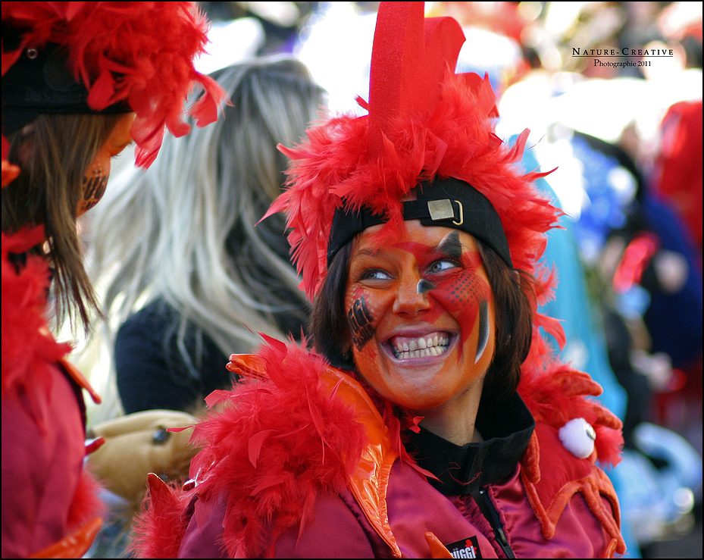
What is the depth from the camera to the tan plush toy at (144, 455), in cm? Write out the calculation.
Edges: (87, 457), (192, 457)
Actual size parallel to the image plane: about 9.6 cm
Size in pixels = 192 - 87 = 105 px
Focal length: about 4050 px
Depth = focal length * actual size / size in pixels = 4050 * 9.6 / 105 = 370.3 cm
